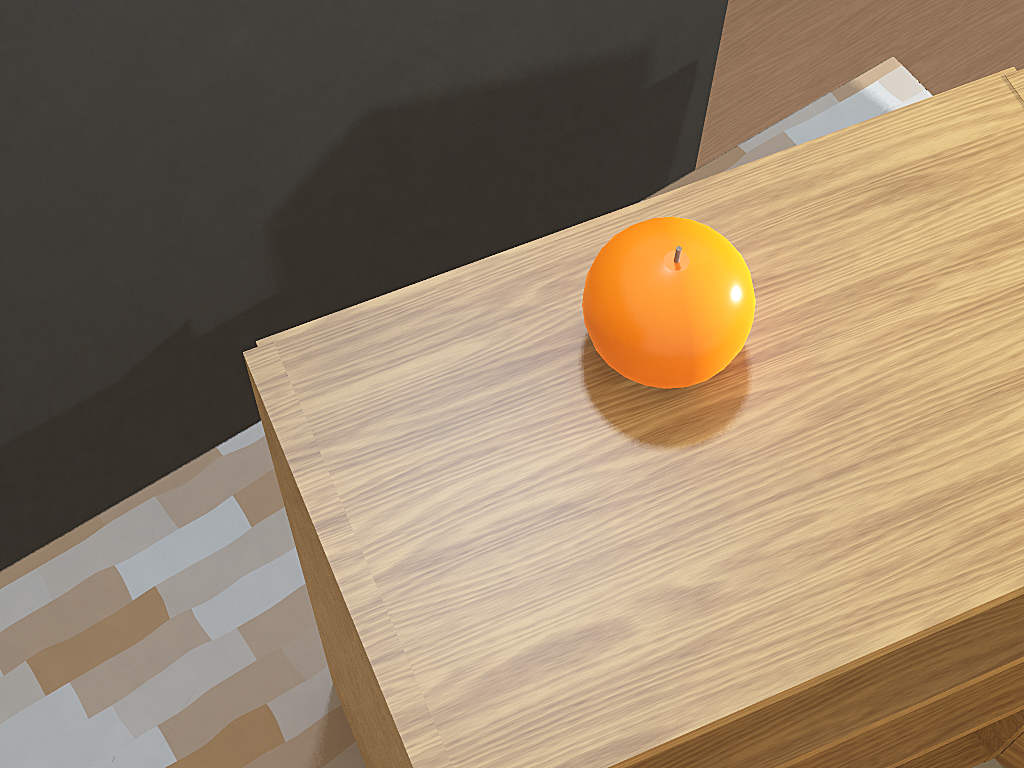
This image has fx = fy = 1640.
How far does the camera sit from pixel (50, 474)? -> 1.7 m.
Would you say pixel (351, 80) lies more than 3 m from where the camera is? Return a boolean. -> False
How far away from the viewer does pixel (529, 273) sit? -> 0.8 m.
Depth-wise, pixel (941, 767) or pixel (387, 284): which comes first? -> Pixel (941, 767).
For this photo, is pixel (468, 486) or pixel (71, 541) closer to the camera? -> Pixel (468, 486).
